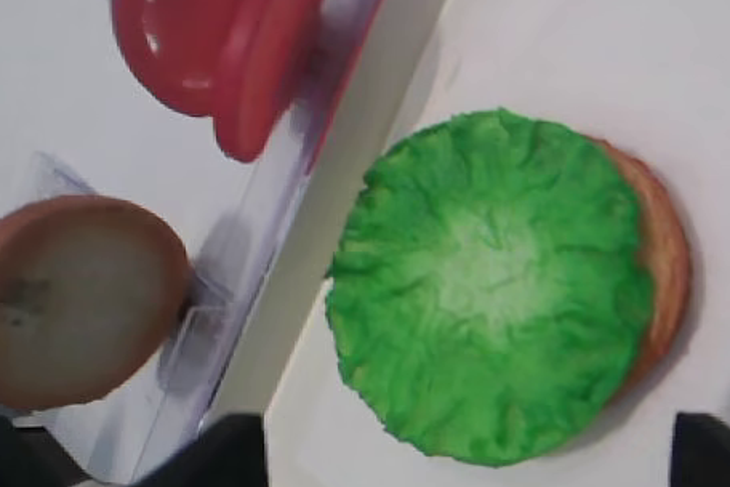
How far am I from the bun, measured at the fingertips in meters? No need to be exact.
0.13 m

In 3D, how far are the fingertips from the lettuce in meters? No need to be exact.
0.11 m

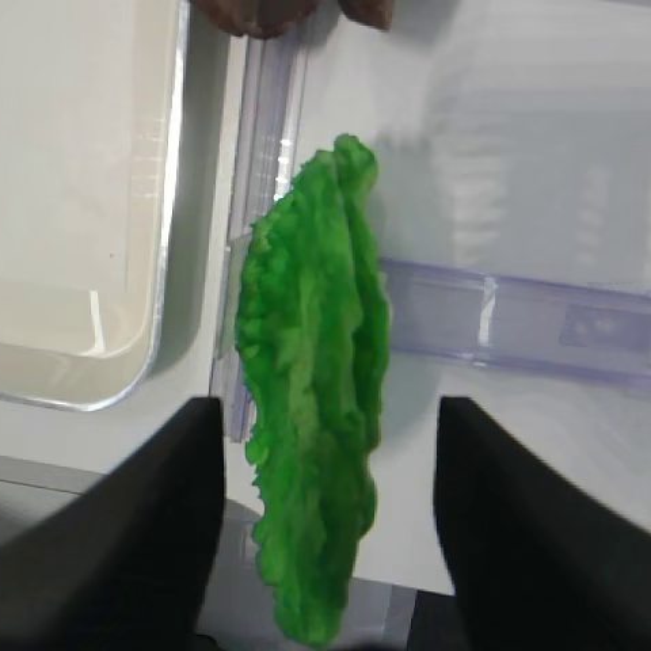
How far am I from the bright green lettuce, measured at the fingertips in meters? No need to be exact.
0.04 m

